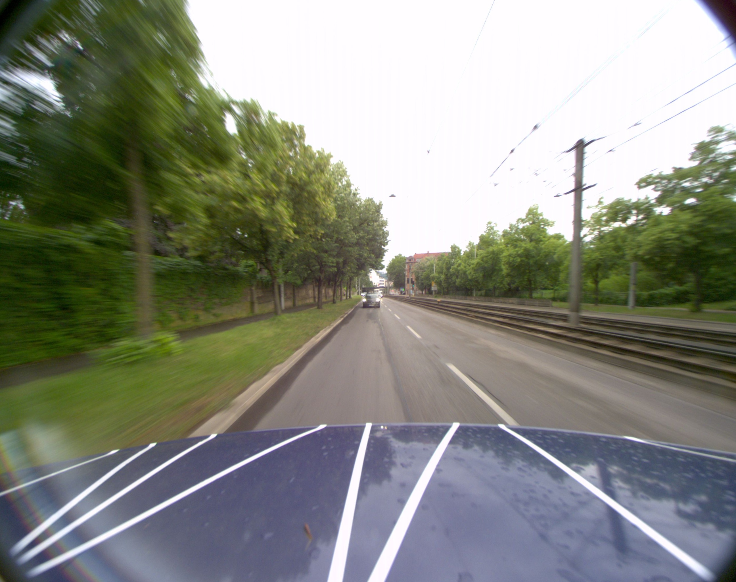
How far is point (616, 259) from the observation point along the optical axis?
23790 mm

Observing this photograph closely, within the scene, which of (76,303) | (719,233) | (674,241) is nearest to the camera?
(76,303)

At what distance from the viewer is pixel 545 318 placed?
1365cm

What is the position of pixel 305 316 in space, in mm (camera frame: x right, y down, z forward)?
(-3569, 1285, 14532)

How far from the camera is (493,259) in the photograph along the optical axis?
4039cm

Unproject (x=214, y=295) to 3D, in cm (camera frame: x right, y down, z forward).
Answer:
(-725, 9, 1211)

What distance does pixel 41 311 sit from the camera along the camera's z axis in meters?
5.58

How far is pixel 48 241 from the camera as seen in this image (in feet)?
17.8

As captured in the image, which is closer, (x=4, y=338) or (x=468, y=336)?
(x=4, y=338)

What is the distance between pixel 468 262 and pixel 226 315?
47859mm

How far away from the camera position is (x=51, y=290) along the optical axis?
590cm

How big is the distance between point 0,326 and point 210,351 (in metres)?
3.39

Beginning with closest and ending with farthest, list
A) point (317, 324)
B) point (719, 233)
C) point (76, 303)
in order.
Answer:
1. point (76, 303)
2. point (317, 324)
3. point (719, 233)

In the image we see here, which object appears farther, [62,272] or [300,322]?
[300,322]

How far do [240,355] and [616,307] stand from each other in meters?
29.3

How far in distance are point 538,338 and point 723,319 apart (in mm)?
15322

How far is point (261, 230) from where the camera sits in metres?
10.1

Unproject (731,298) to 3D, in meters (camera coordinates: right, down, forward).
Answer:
(28.41, 0.35, 20.30)

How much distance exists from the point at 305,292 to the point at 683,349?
2729 centimetres

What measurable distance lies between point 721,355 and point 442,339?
6.38m

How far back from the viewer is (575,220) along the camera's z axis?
10197 mm

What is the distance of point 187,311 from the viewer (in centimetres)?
1045

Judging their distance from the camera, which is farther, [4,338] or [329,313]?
[329,313]
